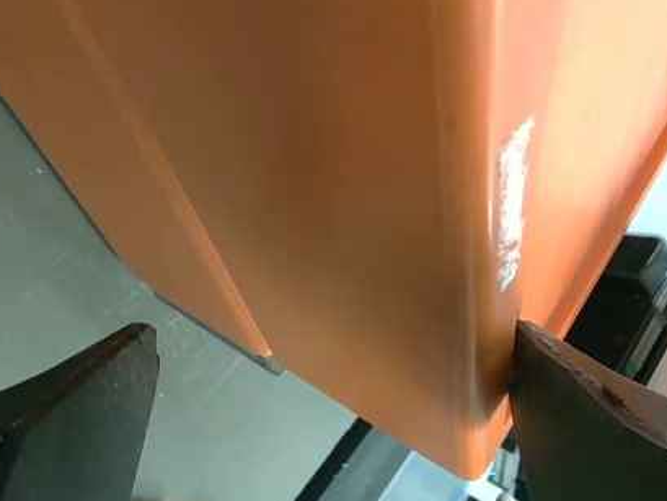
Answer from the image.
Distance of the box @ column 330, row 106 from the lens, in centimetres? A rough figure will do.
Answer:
Close to 8 centimetres.
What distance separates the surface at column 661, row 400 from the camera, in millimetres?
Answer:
That's 96 millimetres.
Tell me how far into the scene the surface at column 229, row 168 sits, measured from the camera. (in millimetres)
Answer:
I'd estimate 115 millimetres.
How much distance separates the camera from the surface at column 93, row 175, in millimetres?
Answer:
Approximately 168 millimetres.
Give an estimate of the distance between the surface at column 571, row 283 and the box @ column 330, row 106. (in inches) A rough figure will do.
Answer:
approx 5 inches
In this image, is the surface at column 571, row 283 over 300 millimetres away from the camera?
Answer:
no
